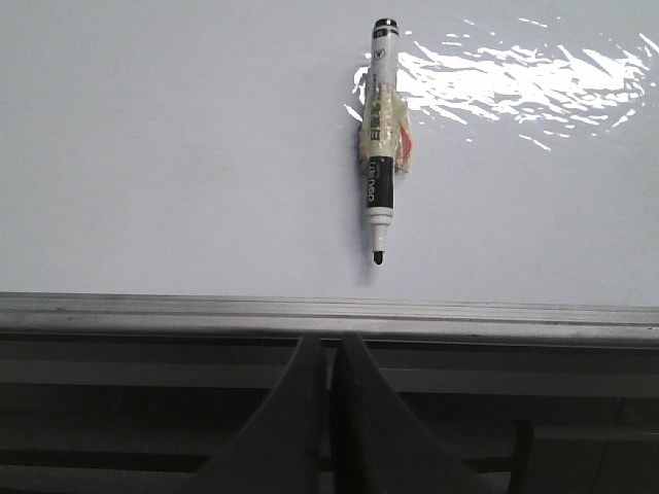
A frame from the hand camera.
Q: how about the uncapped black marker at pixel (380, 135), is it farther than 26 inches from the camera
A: No.
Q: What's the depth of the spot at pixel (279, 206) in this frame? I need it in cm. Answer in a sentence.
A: Seen from the camera, the spot at pixel (279, 206) lies at a depth of 29.5 centimeters.
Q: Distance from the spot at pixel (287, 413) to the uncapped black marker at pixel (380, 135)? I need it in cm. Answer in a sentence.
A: The estimated distance from the spot at pixel (287, 413) to the uncapped black marker at pixel (380, 135) is 21.6 centimeters.
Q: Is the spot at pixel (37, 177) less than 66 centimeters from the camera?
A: Yes.
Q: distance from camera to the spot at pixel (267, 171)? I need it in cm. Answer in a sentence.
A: The spot at pixel (267, 171) appears at a camera distance of 30.0 centimeters.
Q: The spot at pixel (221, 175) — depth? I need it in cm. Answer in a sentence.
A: From the viewpoint of this photo, the spot at pixel (221, 175) is 29.8 centimeters away.
